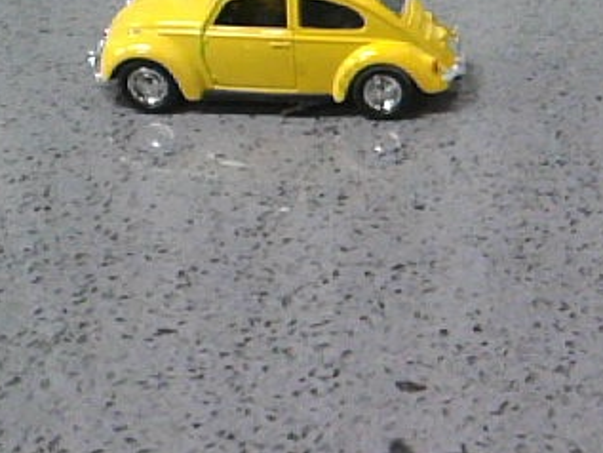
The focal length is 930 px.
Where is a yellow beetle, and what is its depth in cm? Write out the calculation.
Pixel: (299, 19)
Opposite edges: (112, 24), (456, 33)
Apparent size = sqrt((456 - 112)^2 + (33 - 24)^2) = 344 px
True size: about 10.4 cm
Distance = focal length * true size / apparent size = 930 * 10.4 / 344 = 28.1 cm
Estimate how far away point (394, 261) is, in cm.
22.5
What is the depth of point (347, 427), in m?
0.182
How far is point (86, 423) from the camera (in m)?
0.180
